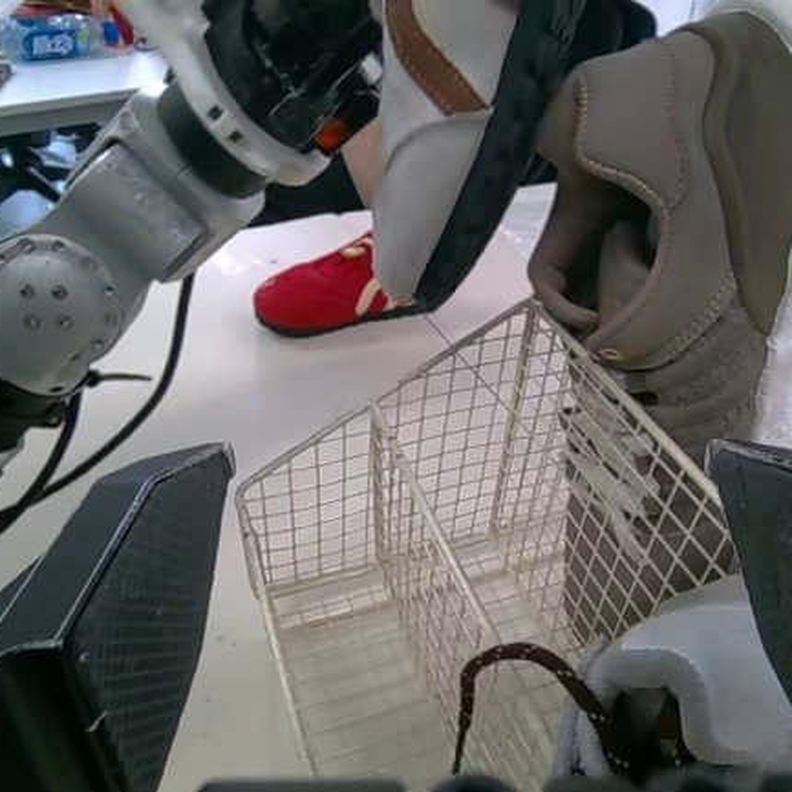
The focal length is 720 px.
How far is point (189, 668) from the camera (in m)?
0.085
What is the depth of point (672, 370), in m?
0.244
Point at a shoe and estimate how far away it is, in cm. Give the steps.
Location: (326, 293)
Opposite edges: (313, 260), (343, 327)
Size in pixels = √((343 − 313)² + (327 − 260)²) = 73 px
Physical size ≈ 6.1 cm
Depth = focal length × physical size ÷ size in pixels = 720 × 6.1 ÷ 73 = 60.2 cm
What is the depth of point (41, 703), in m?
0.060
